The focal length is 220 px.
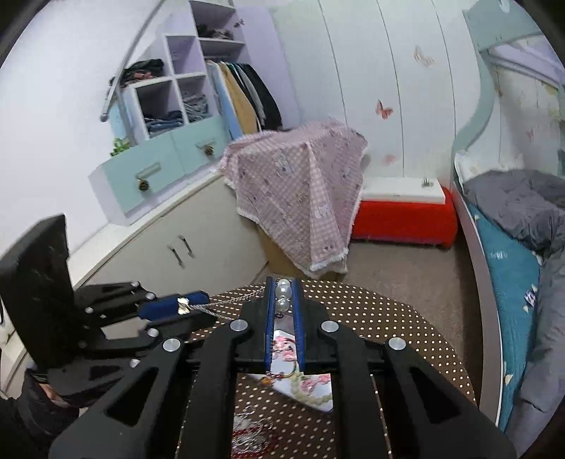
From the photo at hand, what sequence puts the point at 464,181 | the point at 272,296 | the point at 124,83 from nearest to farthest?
1. the point at 272,296
2. the point at 124,83
3. the point at 464,181

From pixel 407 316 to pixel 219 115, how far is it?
4.084 feet

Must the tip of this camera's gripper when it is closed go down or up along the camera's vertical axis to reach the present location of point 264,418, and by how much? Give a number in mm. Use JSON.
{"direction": "down", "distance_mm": 197}

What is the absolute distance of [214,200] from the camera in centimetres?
101.5

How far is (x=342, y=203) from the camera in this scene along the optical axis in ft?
3.71

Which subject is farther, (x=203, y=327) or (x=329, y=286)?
(x=329, y=286)

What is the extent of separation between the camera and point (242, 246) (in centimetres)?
121.9

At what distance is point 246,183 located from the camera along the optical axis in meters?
1.10

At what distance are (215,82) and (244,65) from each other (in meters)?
0.31

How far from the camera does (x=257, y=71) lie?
127.0cm

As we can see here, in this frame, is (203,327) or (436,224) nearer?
(203,327)

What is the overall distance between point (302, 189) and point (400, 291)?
0.78 metres

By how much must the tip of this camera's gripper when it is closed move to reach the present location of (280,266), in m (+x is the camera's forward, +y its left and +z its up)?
(1.240, 0.011, -0.190)

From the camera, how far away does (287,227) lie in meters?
1.11

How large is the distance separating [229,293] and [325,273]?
939 mm

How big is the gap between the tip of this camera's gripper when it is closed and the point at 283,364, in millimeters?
196

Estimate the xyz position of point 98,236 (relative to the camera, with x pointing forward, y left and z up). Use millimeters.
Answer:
(801, 908, -29)

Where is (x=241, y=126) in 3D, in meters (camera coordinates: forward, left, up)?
(1.133, 0.230, 0.593)

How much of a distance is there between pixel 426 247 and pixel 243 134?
4.519 feet

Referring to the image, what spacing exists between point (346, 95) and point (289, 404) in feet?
5.18

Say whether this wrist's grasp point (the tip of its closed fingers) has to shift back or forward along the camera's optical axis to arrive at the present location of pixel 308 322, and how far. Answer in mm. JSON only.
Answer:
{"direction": "back", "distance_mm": 47}

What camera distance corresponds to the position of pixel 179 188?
3.104 feet

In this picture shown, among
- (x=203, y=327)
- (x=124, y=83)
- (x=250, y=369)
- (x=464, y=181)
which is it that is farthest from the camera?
(x=464, y=181)

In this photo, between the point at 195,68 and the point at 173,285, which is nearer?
the point at 173,285

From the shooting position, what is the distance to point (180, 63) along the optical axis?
3.037 ft

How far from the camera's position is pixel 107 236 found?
0.74 m

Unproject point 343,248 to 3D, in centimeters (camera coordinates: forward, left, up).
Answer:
(100.3, -29.1, -8.3)
